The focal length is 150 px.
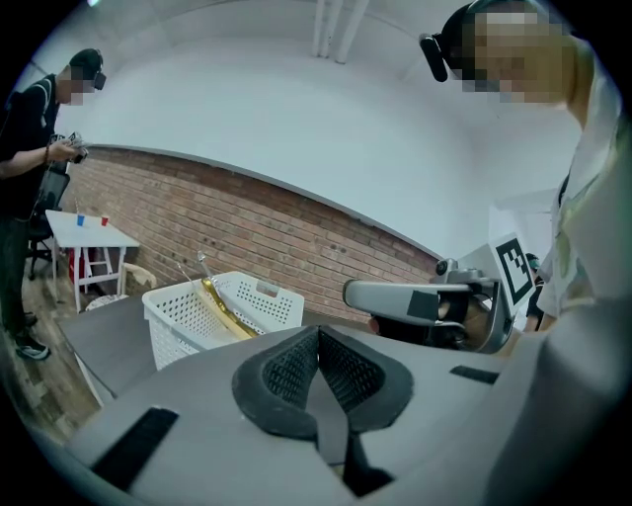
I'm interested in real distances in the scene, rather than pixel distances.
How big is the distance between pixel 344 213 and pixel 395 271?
57.3 centimetres

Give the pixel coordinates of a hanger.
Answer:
[225,309]

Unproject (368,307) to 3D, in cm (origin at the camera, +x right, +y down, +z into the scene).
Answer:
(3.9, 4.2, 10.5)

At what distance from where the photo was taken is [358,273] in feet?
3.227

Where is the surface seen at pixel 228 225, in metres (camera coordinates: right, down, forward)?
(-0.546, -0.163, 0.836)

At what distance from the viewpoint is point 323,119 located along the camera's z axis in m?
0.764

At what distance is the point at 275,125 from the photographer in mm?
725

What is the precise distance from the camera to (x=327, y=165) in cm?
78.6

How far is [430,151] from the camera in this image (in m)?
0.894

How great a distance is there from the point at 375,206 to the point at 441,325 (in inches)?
33.86

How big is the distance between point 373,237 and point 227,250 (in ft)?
3.157

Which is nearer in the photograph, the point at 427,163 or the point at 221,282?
the point at 221,282

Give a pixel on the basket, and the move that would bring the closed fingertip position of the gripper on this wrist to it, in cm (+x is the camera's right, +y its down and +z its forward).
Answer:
(189, 317), offset (-30.0, 9.7, 15.2)

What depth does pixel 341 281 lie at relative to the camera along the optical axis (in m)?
0.964

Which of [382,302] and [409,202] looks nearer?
[382,302]

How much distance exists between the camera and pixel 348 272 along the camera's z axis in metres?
0.970

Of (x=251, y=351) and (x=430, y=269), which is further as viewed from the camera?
(x=430, y=269)

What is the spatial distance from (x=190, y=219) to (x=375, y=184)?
1.206 m

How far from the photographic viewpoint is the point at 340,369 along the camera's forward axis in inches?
3.07
